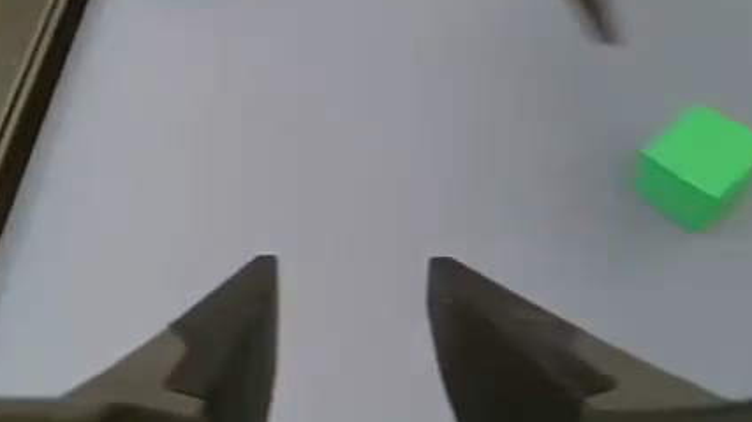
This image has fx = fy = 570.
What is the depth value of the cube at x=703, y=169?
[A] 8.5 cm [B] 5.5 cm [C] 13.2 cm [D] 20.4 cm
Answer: D
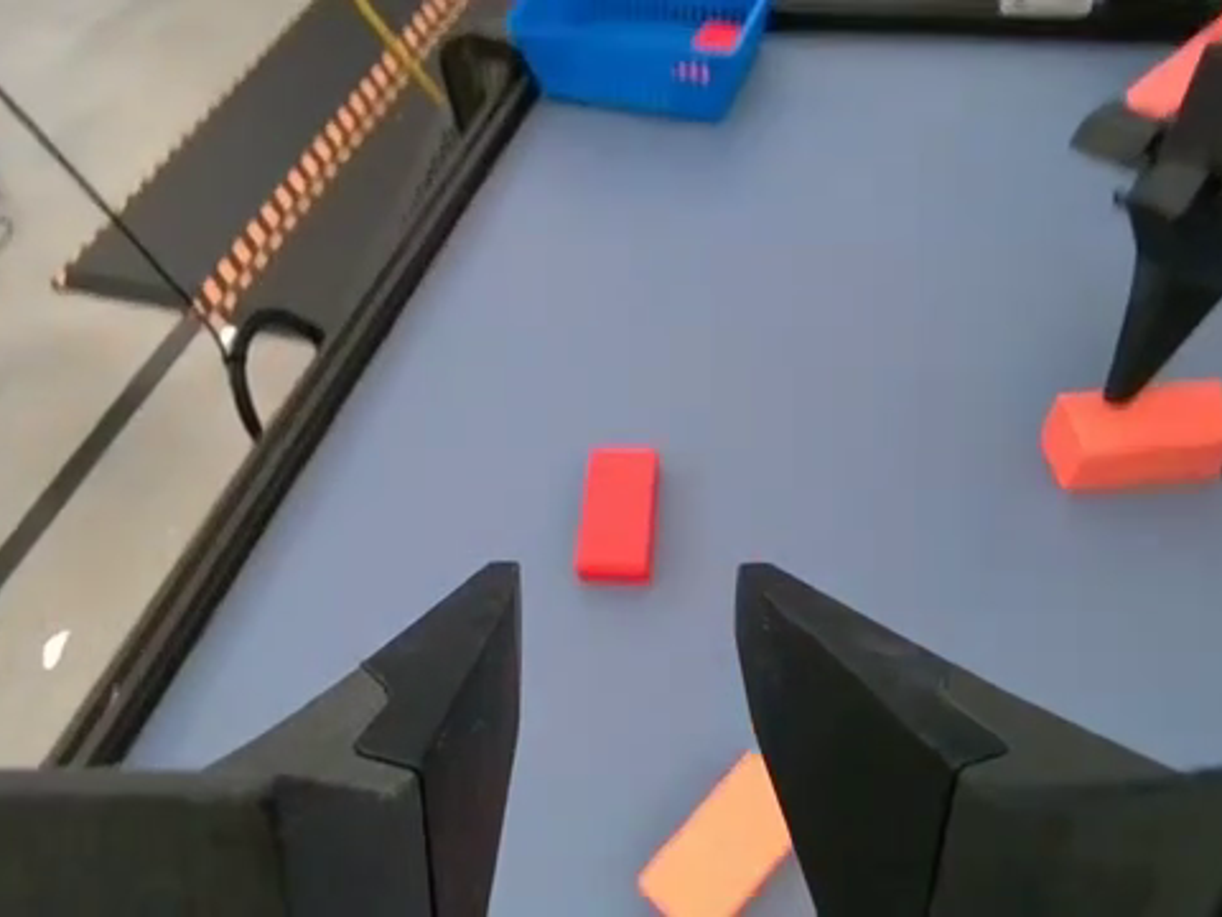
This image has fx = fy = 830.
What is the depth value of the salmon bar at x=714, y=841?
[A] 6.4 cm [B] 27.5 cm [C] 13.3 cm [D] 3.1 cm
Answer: B
